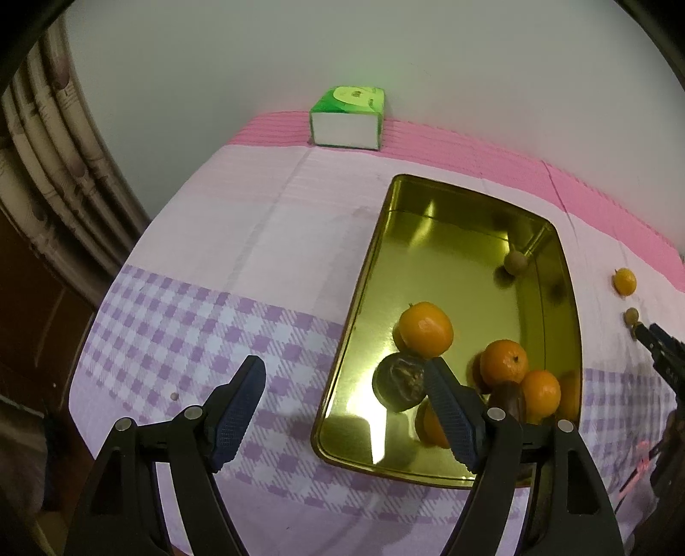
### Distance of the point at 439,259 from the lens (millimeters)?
231

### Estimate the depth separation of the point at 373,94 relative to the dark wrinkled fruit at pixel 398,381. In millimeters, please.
162

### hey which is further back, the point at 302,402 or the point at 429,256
point at 429,256

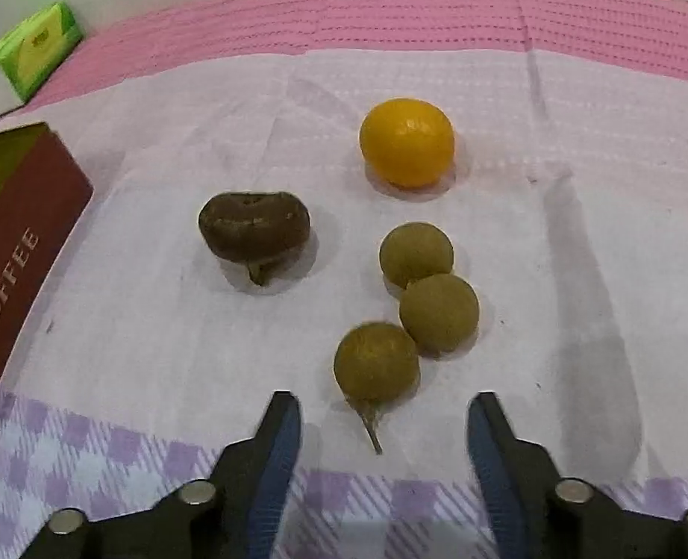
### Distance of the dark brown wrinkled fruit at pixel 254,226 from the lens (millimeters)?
155

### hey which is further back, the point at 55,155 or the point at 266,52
point at 266,52

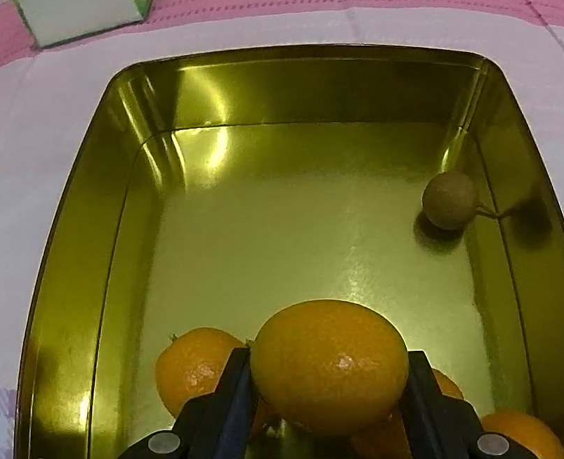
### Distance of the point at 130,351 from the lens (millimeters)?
162

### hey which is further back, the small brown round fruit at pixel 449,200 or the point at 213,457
small brown round fruit at pixel 449,200

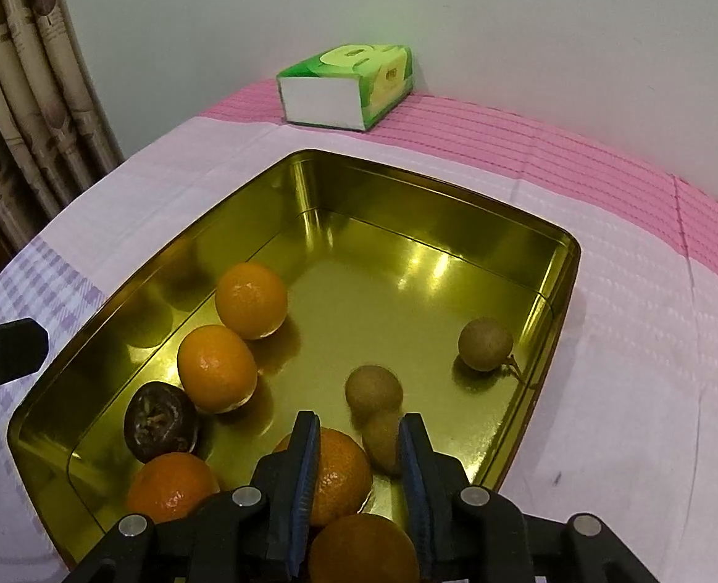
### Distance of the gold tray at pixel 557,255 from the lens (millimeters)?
169

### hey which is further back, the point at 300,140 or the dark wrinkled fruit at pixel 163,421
point at 300,140

